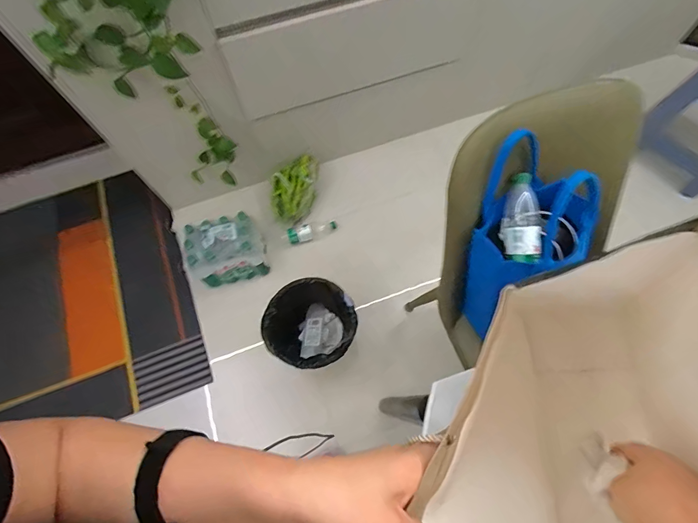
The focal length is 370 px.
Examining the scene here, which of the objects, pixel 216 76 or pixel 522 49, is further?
pixel 522 49

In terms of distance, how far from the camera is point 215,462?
269mm

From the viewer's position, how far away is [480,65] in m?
1.441

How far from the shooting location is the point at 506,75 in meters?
1.553

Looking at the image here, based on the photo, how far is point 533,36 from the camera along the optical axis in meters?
1.460

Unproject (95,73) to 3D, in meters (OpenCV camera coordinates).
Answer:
(-0.575, -0.427, 0.847)

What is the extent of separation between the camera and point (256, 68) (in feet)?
3.407

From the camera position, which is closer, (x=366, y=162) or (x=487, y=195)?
(x=487, y=195)

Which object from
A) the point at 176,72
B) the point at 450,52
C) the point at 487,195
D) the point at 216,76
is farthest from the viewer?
the point at 450,52

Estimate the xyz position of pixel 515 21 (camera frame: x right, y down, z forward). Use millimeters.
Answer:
(613, -883, 1372)

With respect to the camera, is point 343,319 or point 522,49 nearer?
point 343,319

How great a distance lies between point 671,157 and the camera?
140.6 cm

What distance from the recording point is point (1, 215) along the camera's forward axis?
4.584ft

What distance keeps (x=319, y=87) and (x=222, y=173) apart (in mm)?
438

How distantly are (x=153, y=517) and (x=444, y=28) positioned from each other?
142.4 centimetres

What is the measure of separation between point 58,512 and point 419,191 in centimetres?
155.5

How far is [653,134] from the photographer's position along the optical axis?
4.656ft

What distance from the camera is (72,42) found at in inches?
28.26

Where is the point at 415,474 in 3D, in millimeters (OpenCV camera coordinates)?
(47, 149, 260)

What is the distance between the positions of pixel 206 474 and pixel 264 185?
1.293m

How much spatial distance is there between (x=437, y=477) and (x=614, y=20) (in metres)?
2.087

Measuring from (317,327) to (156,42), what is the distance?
86.2 cm

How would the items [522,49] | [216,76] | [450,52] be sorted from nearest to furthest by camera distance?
1. [216,76]
2. [450,52]
3. [522,49]
